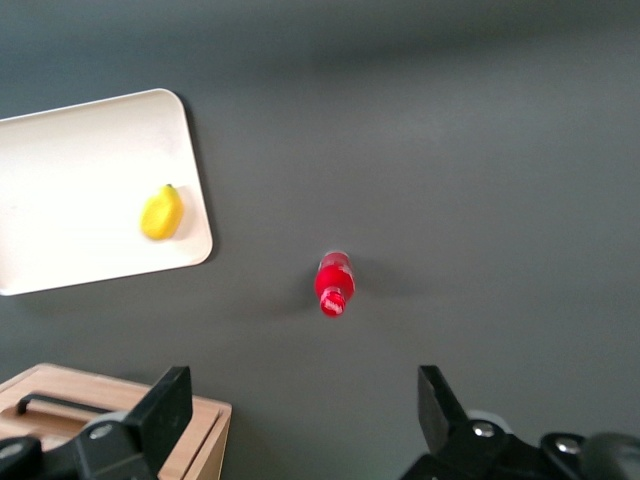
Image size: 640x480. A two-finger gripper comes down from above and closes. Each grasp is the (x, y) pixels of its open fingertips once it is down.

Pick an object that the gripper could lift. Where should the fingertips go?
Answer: [[139, 209], [188, 220]]

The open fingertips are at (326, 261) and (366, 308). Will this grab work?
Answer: No

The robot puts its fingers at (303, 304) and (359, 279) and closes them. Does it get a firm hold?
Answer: Yes

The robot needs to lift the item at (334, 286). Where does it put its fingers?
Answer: [[304, 301], [358, 281]]

